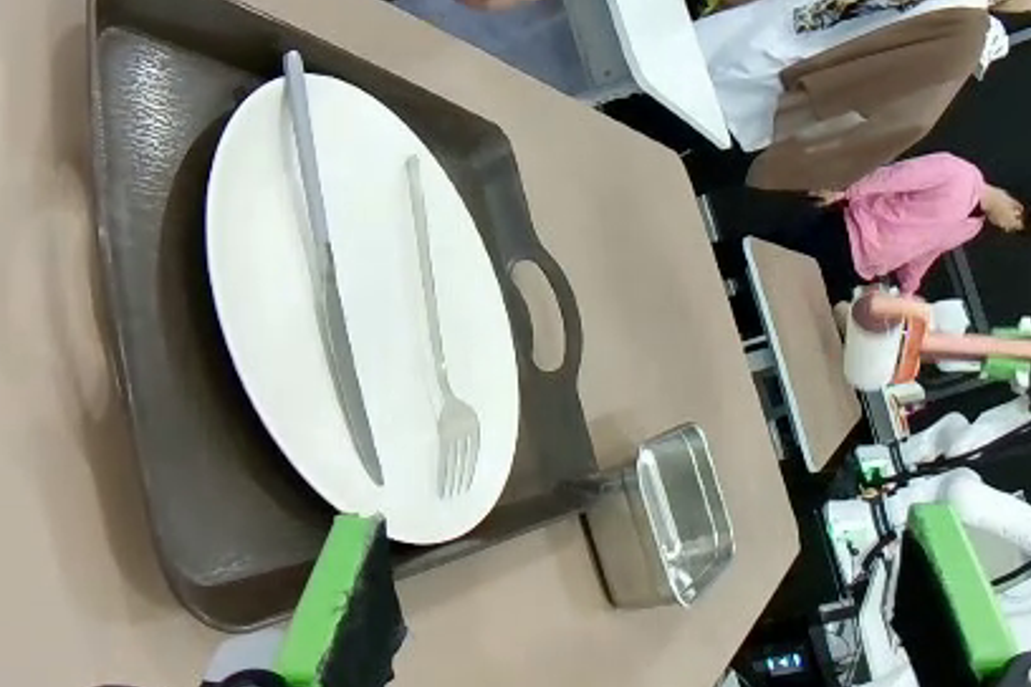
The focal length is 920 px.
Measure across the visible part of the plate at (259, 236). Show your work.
Real span ≈ 24.7 cm
Opposite edges: (270, 82), (452, 537)
Apparent span = sqrt((452 - 270)^2 + (537 - 82)^2) = 490 px
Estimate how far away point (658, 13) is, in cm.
156.1
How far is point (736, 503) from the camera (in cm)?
101.5
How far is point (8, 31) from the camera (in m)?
0.30
